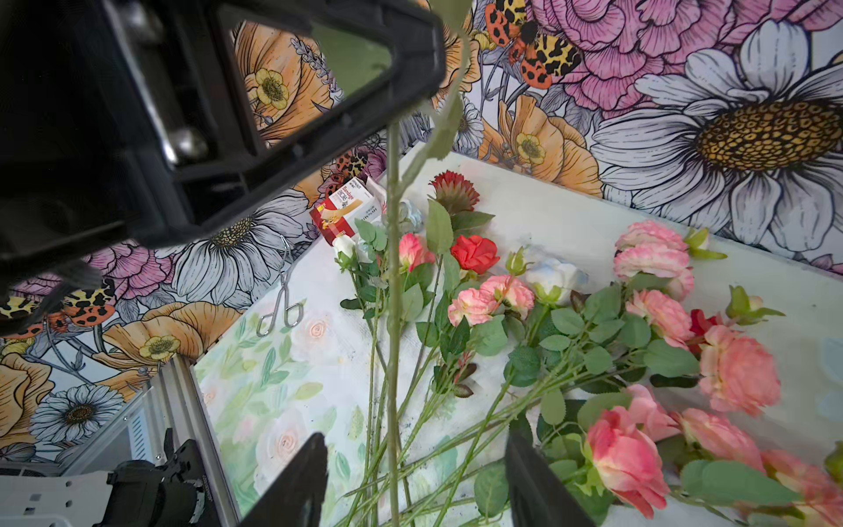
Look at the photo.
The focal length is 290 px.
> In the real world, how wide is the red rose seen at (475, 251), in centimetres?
7 cm
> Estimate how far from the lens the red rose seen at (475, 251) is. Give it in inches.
18 in
